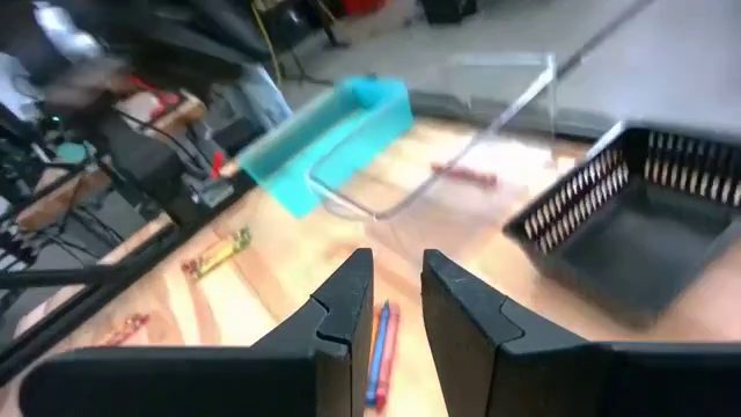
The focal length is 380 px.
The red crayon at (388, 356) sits 225mm from the gripper's fingertips.
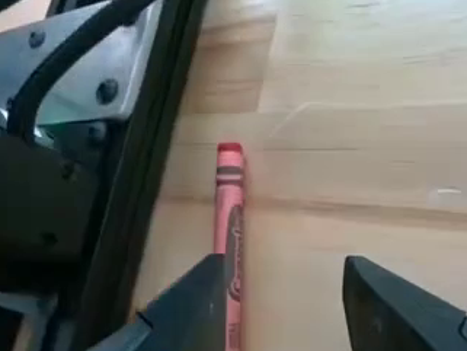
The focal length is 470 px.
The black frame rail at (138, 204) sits 69mm from the gripper's fingertips.
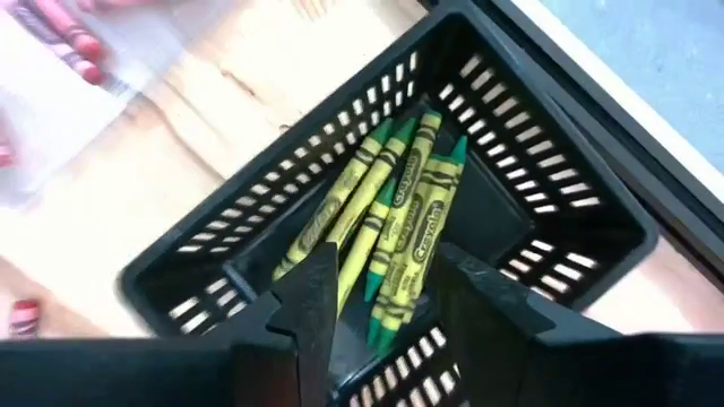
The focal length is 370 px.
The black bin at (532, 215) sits 95mm from the gripper's fingertips.
